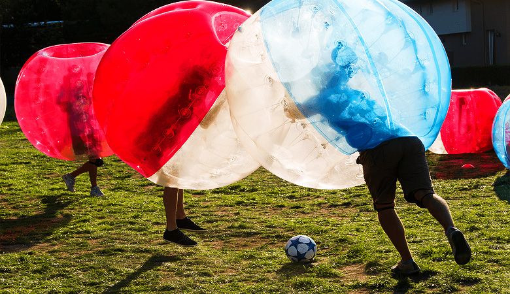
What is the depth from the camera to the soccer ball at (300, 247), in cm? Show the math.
Edge pixels: (284, 248), (316, 248)
Actual size across the view: about 29.2 cm
Apparent size = 316 - 284 = 32 px
Focal length: about 650 px
Depth = focal length * actual size / apparent size = 650 * 29.2 / 32 = 593.1 cm
